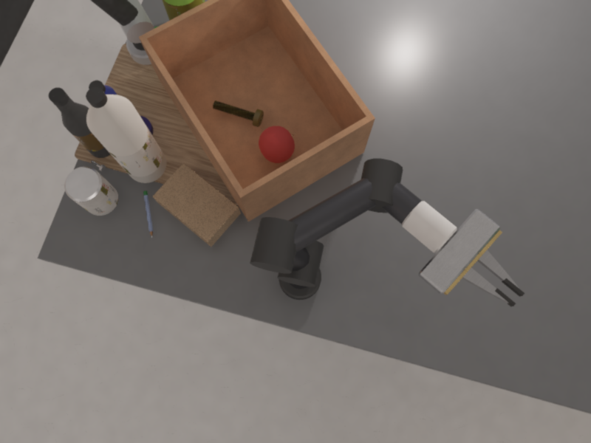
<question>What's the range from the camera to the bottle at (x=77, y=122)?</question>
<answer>1.017 metres</answer>
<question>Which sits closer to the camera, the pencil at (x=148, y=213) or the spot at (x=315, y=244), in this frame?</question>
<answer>the spot at (x=315, y=244)</answer>
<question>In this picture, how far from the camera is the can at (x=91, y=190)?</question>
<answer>1.036 metres</answer>
